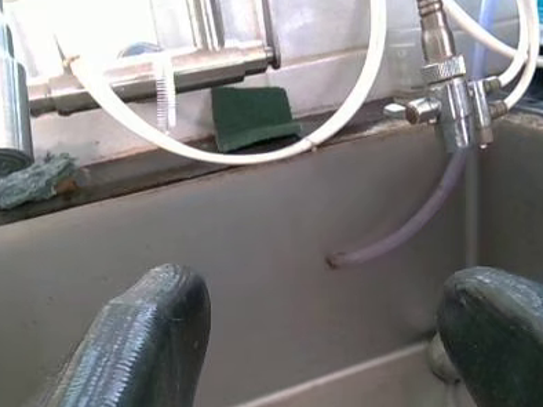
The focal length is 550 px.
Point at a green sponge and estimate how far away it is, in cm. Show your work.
Position in the image: (254, 115)
Endpoints: (214, 122), (289, 104)
Apparent size = √((289 - 214)² + (122 - 104)²) = 77 px
Actual size ≈ 6.2 cm
Distance = focal length · actual size / apparent size = 550 · 6.2 / 77 = 44.3 cm
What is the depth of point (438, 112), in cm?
31.1
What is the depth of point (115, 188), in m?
0.388
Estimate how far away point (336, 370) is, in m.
0.496
